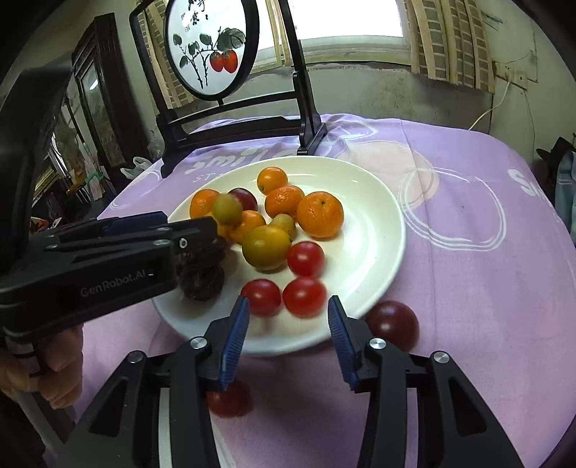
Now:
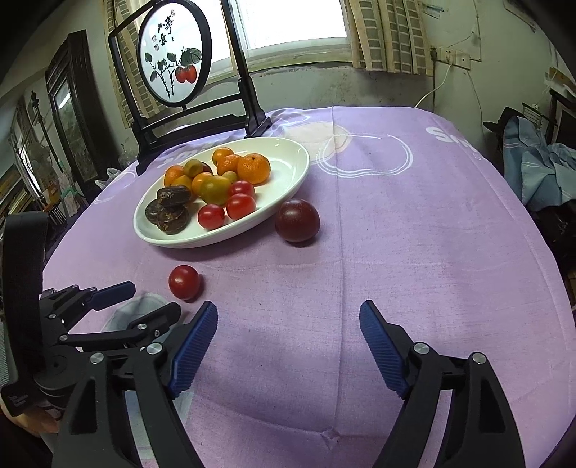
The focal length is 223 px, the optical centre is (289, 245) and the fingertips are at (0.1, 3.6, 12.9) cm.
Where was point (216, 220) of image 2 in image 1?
[270, 308]
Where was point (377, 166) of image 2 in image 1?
[474, 235]
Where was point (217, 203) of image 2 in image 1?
[268, 268]
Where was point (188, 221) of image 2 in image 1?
[224, 284]
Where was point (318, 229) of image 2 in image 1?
[416, 342]
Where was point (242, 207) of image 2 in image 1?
[310, 300]
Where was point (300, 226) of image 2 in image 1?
[396, 336]
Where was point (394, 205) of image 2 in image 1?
[496, 310]
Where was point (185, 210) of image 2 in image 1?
[219, 272]
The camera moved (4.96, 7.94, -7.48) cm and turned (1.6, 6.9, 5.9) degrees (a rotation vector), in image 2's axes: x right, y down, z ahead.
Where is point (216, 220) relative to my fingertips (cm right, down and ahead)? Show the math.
In image 1: (270, 308)
Lens distortion: small
Corrected for the turn = (270, 308) rotated by (-1.6, -6.9, -5.9) degrees = (249, 319)
Disparity in y = 319 − 220 = 99 px
Pixels from centre = 319 − 245 = 74 px
Depth = (focal length × move down − pixels from centre × move ahead) ÷ disparity = (223 × 7.94 − 74 × (-7.48)) ÷ 99 = (1770.62 − (-553.52)) ÷ 99 = 2324.14 ÷ 99 = 23.5 cm
Right of the camera ≈ -8.0 cm
Down from the camera ≈ -2.7 cm
From the fingertips = (right, down, depth) − fingertips = (-8.0, -2.7, 23.5) − (0.1, 3.6, 12.9) = (-8.1, -6.3, 10.6) cm
Between the fingers? no
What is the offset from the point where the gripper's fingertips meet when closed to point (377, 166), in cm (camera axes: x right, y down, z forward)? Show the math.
In image 1: (474, 235)
Lens distortion: noticeable, but triangulation still works here
Corrected for the turn = (474, 235) rotated by (-1.6, -6.9, -5.9) degrees = (431, 226)
Disparity in y = 226 − 166 = 60 px
Pixels from centre = 226 − 245 = -19 px
Depth = (focal length × move down − pixels from centre × move ahead) ÷ disparity = (223 × 7.94 − (-19) × (-7.48)) ÷ 60 = (1770.62 − 142.12) ÷ 60 = 1628.5 ÷ 60 = 27.1 cm
Right of the camera ≈ 12.0 cm
Down from the camera ≈ -10.6 cm
From the fingertips = (right, down, depth) − fingertips = (12.0, -10.6, 27.1) − (0.1, 3.6, 12.9) = (11.9, -14.2, 14.2) cm
Between the fingers? no
